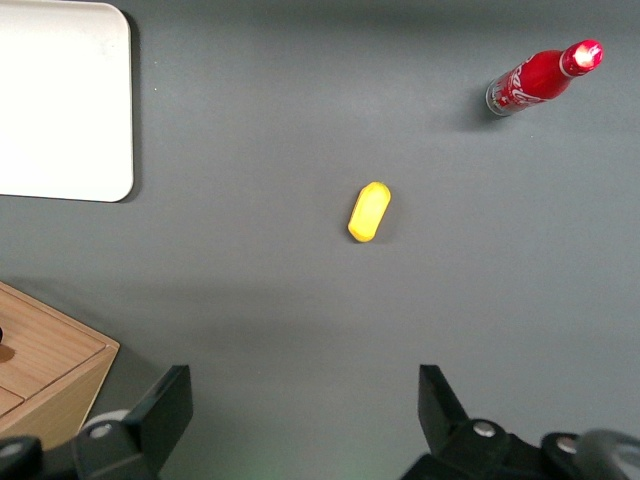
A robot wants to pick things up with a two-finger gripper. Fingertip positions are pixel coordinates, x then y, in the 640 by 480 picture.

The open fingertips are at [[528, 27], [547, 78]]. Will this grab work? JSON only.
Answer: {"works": false, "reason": "slips"}

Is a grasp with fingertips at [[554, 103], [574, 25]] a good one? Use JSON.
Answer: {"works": true}

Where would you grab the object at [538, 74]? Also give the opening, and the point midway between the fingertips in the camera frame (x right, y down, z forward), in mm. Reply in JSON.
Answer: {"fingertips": [[551, 44], [570, 93]], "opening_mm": 51, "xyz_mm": [229, -167, 370]}

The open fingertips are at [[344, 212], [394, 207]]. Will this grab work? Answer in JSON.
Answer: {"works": true}

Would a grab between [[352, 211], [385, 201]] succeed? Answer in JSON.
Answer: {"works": false, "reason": "too_narrow"}

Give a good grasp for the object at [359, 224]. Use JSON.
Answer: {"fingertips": [[348, 201], [386, 218]]}

